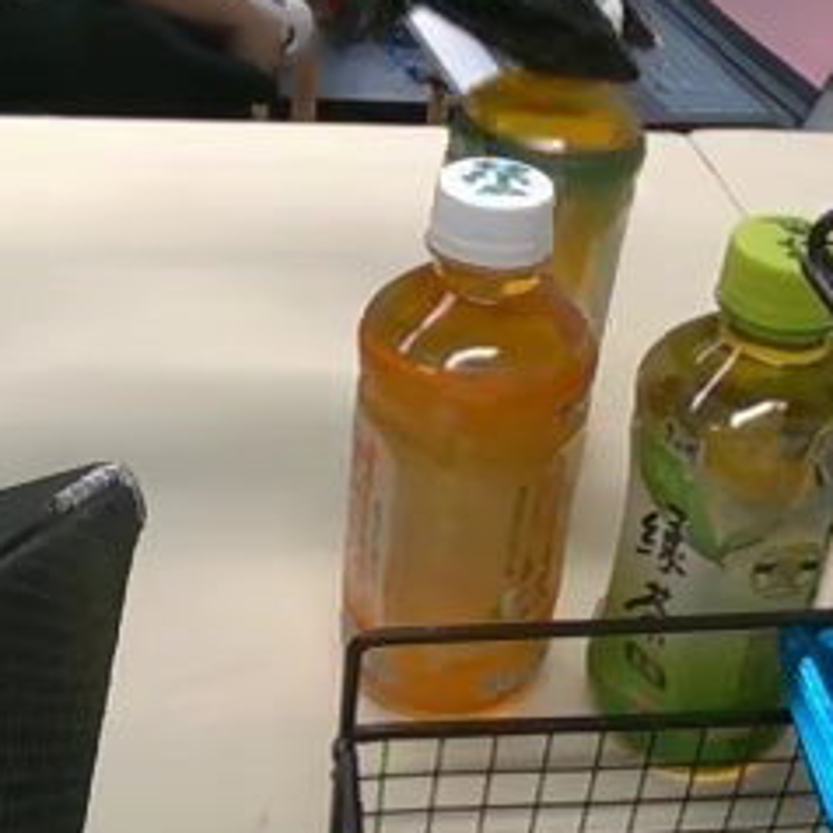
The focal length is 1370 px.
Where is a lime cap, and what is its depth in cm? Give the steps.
Position in the image: (764, 295)
Endpoints: (777, 218), (777, 337)
Span in pixels = 337 - 218 = 119 px
Real span ≈ 2.8 cm
Distance = focal length · real span / span in pixels = 1370 · 2.8 / 119 = 32.2 cm
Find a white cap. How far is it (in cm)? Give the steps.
Position in the image: (491, 201)
Endpoints: (434, 209), (556, 220)
Span in pixels = √((556 - 434)² + (220 - 209)²) = 122 px
Real span ≈ 2.9 cm
Distance = focal length · real span / span in pixels = 1370 · 2.9 / 122 = 32.6 cm
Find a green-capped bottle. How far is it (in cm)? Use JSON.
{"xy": [757, 411], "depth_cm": 32.0}
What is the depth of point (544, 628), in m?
0.302
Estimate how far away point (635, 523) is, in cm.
35.1
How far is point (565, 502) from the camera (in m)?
0.362
